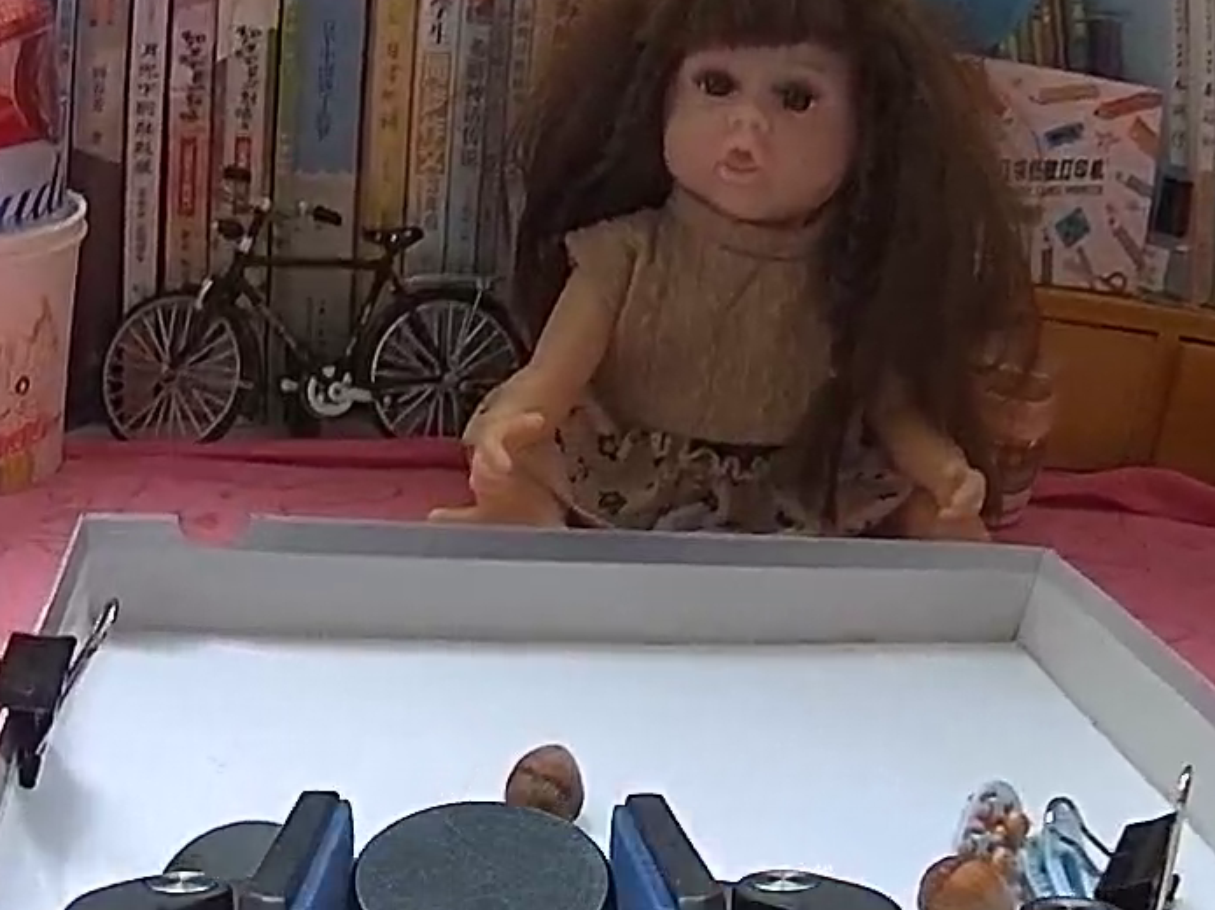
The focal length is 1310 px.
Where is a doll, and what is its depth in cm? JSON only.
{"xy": [765, 272], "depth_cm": 44.2}
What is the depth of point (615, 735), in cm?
33.6
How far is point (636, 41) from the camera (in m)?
0.425
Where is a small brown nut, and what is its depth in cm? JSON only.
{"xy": [960, 895], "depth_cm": 26.1}
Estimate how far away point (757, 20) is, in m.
0.399
